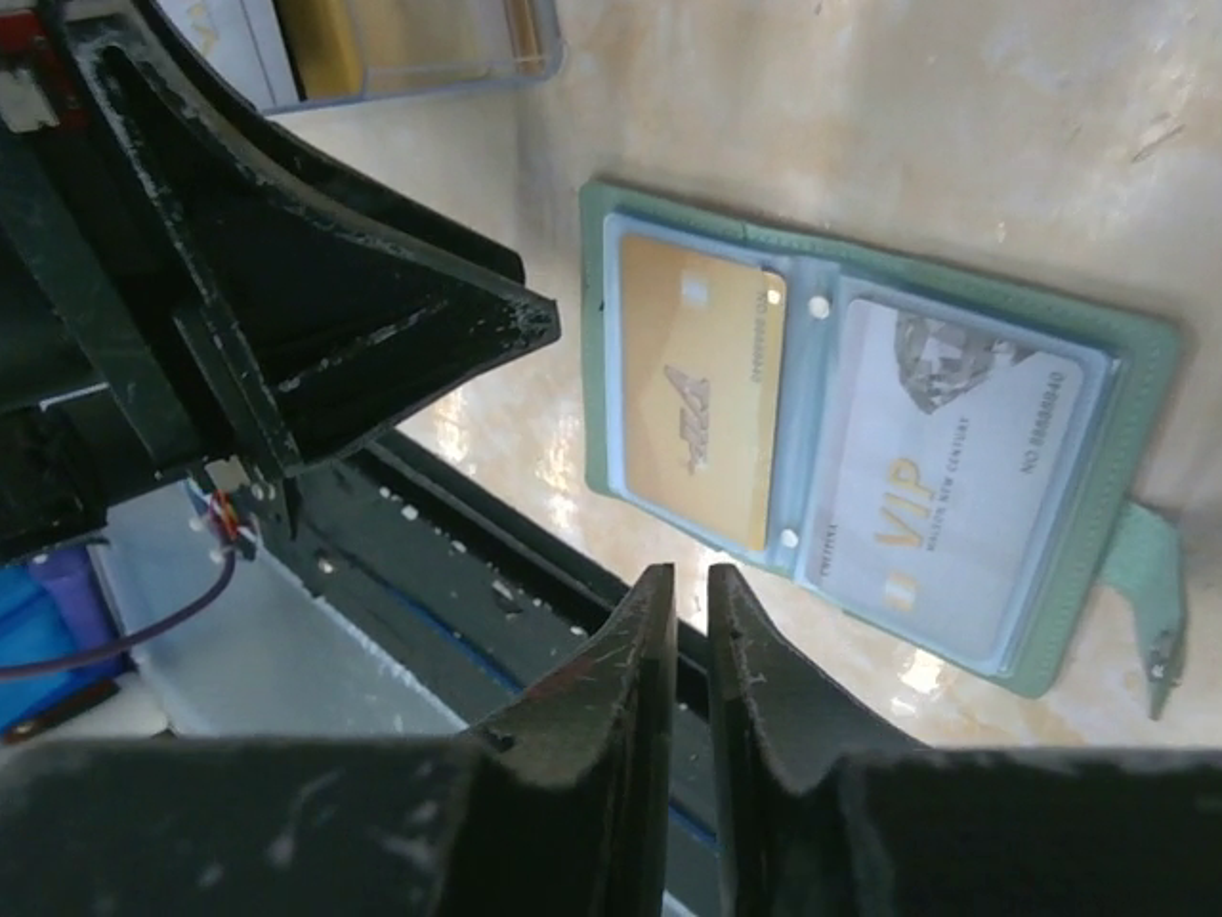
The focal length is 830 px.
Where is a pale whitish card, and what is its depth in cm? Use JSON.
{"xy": [948, 438], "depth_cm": 19.3}
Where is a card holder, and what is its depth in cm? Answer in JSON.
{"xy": [867, 411], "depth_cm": 20.3}
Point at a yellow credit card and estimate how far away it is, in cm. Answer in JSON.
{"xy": [699, 300], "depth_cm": 22.0}
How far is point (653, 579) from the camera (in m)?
0.132
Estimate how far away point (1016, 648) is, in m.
0.208
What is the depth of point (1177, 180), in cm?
15.3
